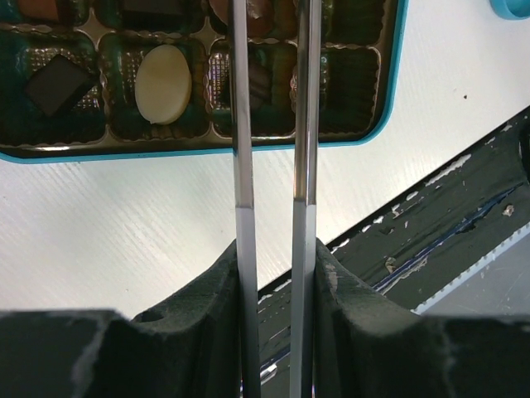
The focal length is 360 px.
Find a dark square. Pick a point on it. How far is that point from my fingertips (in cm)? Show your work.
Where the fingertips would meet: pixel (277, 245), depth ≈ 14.9 cm
Dark square: pixel (60, 83), depth ≈ 14.6 cm
Forward = object depth − fingertip depth = 14.6 − 14.9 = -0.3 cm
Right of the fingertips ≈ -8.9 cm
Down from the fingertips ≈ -6.7 cm
Straight-line distance = √(forward² + right² + down²) = √((-0.3)² + (-8.9)² + (-6.7)²) = 11.1 cm
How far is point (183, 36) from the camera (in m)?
0.161
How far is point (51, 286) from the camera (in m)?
0.212
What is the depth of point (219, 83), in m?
0.167
